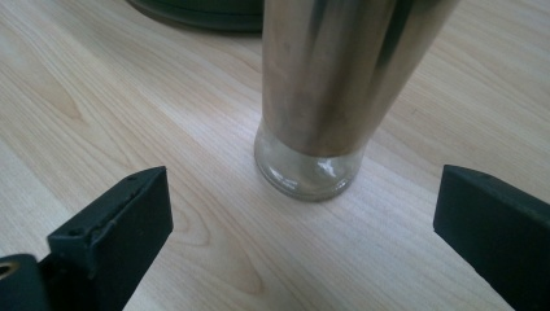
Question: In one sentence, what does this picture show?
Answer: The picture shows a silvery container on a pale wood-grain surface, with two dark gripper fingers on either side of it.

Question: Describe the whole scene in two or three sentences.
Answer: A shiny metallic container with a clear base stands on a light wood-grain surface. Dark gripper fingers reach in from the left and right edges of the view. Part of a dark, rounded object can be seen at the top, behind the container.

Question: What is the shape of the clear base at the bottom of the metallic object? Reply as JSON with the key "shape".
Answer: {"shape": "round"}

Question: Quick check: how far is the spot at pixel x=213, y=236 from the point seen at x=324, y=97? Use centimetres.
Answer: 9.7 cm.

